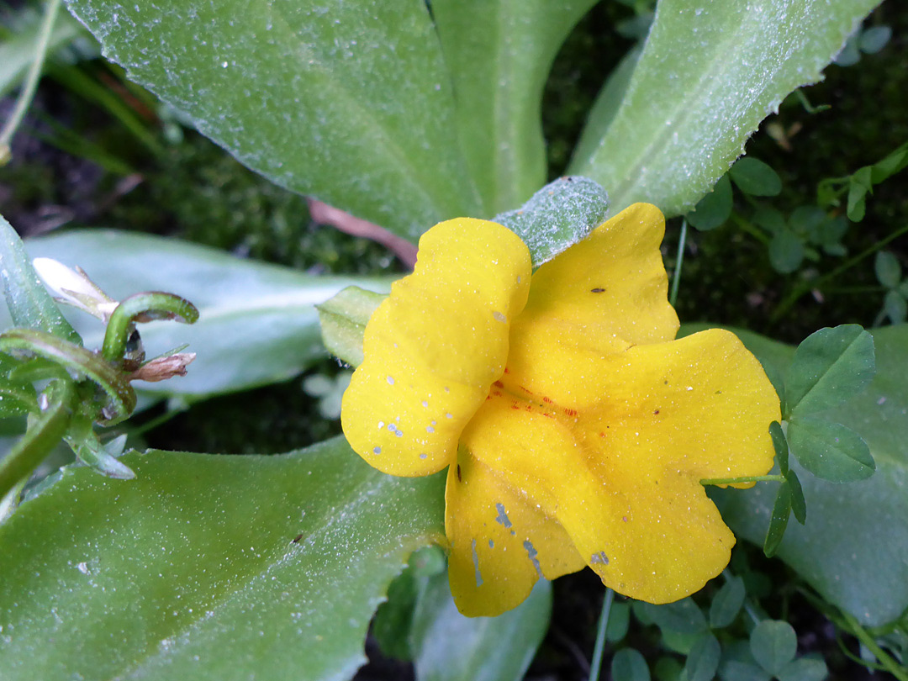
Q: Along the viewing direction, how far away is the broad yellow lobe at [435, 347]?
A: 63 mm
Q: How distant is the yellow petal at [639, 457] from the broad yellow lobe at [435, 347]?
A: 17 mm
Q: distance the surface at [652, 62] and the surface at [388, 106]
A: 23 mm
Q: What's the range from the camera to the yellow petal at [639, 457]?
A: 68 mm
Q: What is the Euclidean distance between the surface at [635, 162] and the surface at [783, 57]?
A: 17 mm
Q: From the camera, how far is the surface at [783, 57]?
A: 71 mm
Q: What's the depth of the surface at [652, 62] in this frame?
A: 81 mm
Q: Is the surface at [388, 106] more distant from the camera than 70 mm? Write 1 for yes and 0 for no.
A: 1
